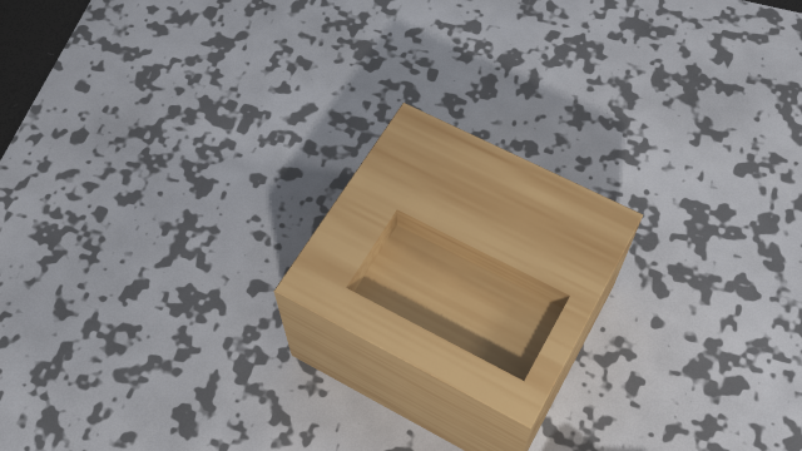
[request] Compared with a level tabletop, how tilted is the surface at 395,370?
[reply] approx. 90°
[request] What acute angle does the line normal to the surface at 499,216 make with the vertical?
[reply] approx. 0°
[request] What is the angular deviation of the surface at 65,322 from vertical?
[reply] approx. 90°
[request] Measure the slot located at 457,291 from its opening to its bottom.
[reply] approx. 1.4 cm
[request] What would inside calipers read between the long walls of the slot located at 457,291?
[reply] approx. 4.2 cm
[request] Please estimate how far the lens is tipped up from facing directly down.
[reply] approx. 28°
